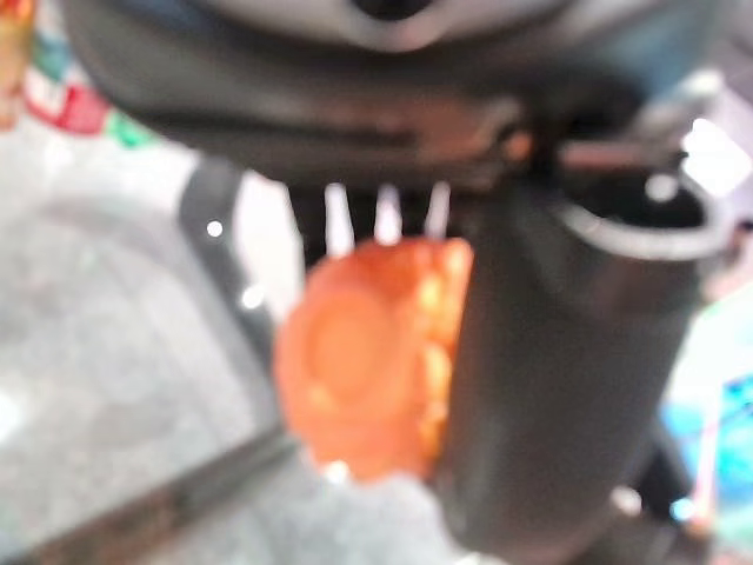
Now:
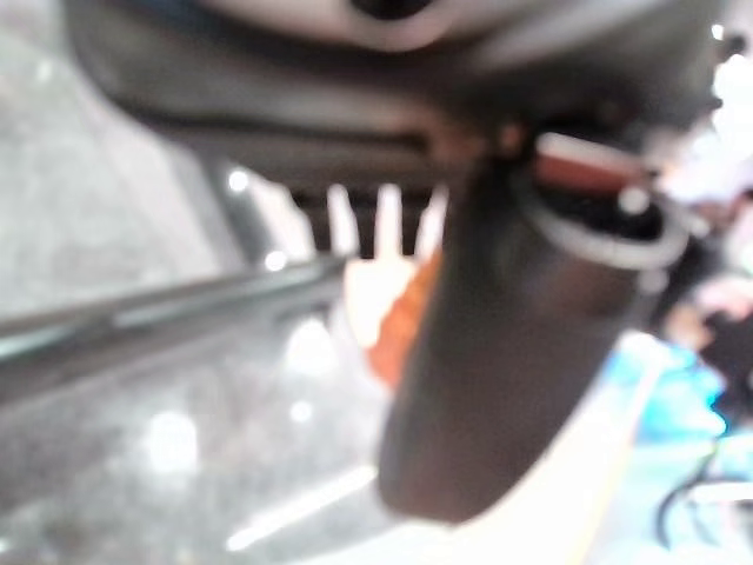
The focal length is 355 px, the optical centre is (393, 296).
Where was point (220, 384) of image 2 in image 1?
[259, 529]
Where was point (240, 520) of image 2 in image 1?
out of view
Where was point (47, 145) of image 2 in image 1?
[87, 313]
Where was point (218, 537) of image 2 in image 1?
out of view
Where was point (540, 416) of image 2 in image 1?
on the gripper
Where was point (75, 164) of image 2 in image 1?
[112, 325]
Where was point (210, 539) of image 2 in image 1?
out of view
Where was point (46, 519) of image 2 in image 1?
out of view
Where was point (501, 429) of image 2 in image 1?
on the gripper
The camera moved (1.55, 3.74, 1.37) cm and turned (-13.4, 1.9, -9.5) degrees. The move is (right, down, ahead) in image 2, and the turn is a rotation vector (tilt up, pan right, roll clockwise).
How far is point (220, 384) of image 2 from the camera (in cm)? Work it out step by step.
Match in image 1: (259, 529)
Lens distortion: small
Without the rotation = (259, 529) rotated by (13.4, -1.9, 9.5) degrees = (233, 404)
Shift in y = 404 - 384 = 20 px
Pixels from centre = 404 - 296 = 108 px
Depth = (focal length * move down - pixels from centre * move ahead) / shift = (355 * 3.74 - 108 * 1.37) / 20 = (1327.7 - 147.96) / 20 = 1179.74 / 20 = 59.0 cm
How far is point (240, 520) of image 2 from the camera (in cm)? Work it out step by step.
Match in image 1: out of view, so can't triangulate
Depth by eye ~ 53.7 cm
